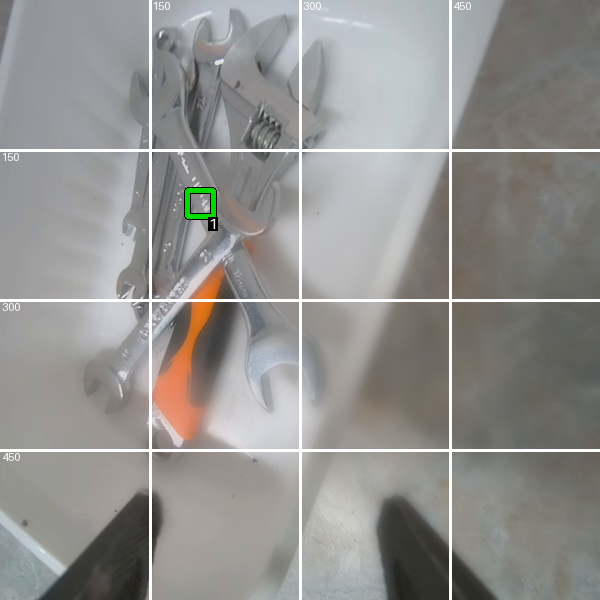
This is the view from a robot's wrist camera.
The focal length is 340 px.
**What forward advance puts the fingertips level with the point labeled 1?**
10.9cm in the pointing direction.

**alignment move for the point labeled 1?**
Roughly 3.6cm to the left and 5.8cm up.

